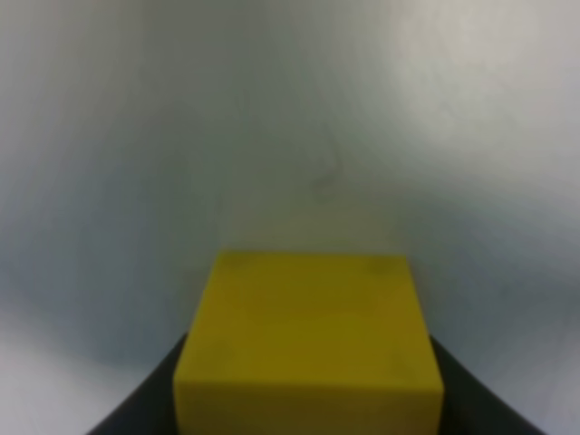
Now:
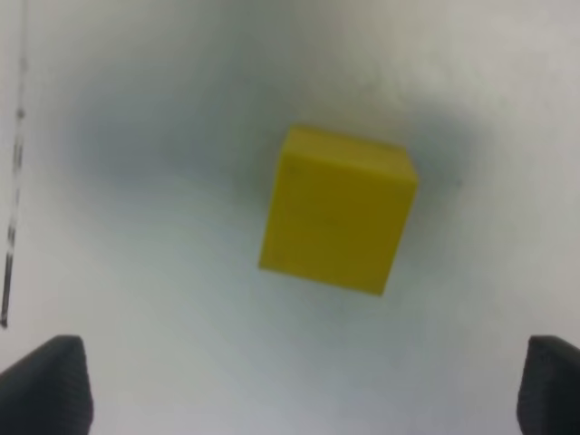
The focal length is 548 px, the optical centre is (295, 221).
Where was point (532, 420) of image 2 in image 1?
on the gripper
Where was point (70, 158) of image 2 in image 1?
out of view
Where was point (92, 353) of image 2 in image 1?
out of view
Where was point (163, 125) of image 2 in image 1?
[6, 292]
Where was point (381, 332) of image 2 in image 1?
out of view
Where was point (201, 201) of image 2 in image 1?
[99, 381]
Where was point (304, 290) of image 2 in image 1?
out of view
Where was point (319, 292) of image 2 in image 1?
out of view
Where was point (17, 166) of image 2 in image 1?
out of view
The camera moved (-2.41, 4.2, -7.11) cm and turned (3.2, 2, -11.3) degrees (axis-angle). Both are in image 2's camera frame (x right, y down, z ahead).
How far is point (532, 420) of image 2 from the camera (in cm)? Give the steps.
Match in image 1: it moves with the camera, so can't triangulate
Depth ≈ 11.8 cm
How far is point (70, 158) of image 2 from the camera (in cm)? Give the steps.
Match in image 1: out of view, so can't triangulate
Depth ≈ 19.8 cm
